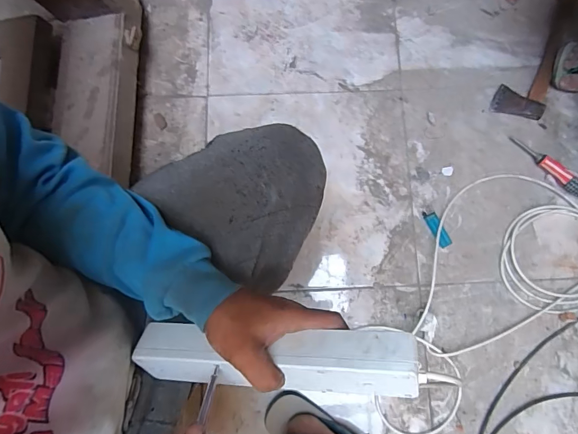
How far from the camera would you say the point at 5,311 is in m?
0.28

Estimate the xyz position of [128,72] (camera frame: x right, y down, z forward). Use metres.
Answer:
(-0.292, -0.266, 0.750)

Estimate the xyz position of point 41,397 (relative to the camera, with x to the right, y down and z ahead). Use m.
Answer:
(-0.170, 0.125, 0.282)

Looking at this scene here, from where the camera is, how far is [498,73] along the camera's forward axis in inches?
29.97

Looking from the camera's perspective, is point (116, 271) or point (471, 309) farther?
point (471, 309)

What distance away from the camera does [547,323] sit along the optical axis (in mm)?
654

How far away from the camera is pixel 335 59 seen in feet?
2.62

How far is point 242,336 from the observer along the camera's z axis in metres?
0.33

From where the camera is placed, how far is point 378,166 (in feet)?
2.45

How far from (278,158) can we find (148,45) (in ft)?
2.04

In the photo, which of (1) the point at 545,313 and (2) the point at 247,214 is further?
(1) the point at 545,313

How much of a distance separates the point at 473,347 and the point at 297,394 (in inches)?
12.65

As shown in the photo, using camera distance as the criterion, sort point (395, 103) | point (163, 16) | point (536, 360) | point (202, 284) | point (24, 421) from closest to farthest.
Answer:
point (24, 421)
point (202, 284)
point (536, 360)
point (395, 103)
point (163, 16)

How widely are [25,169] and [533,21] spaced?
0.93 metres

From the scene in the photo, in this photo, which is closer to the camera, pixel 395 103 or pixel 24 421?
pixel 24 421

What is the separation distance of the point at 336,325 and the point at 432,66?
0.65m

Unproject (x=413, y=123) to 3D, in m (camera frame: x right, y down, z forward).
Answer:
(0.254, -0.189, 0.761)

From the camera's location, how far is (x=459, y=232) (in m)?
0.70

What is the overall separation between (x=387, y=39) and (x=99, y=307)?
0.73 metres

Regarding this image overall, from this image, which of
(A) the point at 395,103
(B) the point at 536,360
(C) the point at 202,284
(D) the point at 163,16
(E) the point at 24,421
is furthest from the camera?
(D) the point at 163,16

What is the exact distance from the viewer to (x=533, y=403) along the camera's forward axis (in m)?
0.63

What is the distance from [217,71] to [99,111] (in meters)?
0.24

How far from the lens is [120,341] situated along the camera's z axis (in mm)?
373
